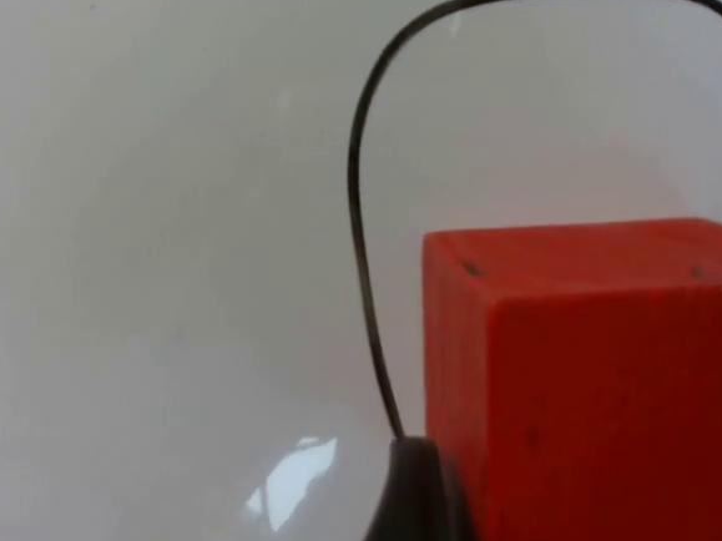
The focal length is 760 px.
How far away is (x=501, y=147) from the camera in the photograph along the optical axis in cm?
13.6

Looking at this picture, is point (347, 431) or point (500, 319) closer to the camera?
point (500, 319)

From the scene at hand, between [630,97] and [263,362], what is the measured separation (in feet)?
0.27

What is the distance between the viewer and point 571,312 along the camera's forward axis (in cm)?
8.7

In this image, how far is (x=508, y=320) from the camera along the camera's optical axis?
3.43 inches

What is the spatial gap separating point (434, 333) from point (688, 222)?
0.166 feet

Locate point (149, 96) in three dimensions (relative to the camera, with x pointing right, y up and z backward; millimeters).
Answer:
(-36, 30, -131)

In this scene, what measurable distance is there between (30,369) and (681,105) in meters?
0.13

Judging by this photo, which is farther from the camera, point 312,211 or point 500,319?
point 312,211

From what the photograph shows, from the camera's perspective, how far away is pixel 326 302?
139 mm

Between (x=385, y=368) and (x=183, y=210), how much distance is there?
47mm

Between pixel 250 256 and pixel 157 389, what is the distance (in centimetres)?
3.1

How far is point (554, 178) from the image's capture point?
0.14 meters

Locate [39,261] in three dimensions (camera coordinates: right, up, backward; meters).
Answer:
(-0.057, 0.002, -0.135)

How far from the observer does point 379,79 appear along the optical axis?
0.13 metres

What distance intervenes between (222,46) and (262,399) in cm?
6.4

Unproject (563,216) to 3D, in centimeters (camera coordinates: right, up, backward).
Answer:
(3.7, 1.0, -13.9)

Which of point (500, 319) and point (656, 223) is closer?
point (500, 319)

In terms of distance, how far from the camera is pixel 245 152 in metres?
0.13

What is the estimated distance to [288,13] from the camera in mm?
130

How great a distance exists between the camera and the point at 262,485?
0.14 metres
